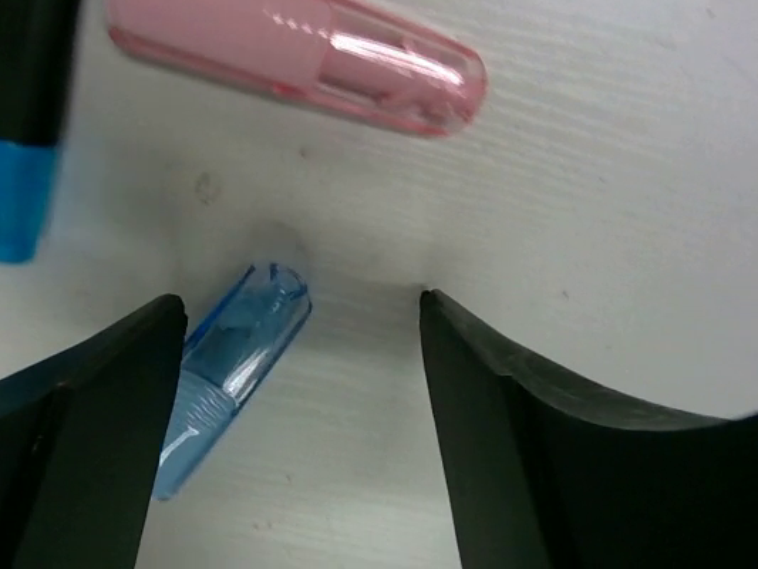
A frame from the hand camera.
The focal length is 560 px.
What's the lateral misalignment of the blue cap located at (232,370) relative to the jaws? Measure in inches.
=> 0.7 in left
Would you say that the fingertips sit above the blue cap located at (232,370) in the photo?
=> yes
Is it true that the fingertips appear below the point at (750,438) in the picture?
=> no
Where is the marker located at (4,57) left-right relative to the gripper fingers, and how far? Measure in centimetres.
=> 6.4 cm left
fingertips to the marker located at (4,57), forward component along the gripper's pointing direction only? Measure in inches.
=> 1.0 in
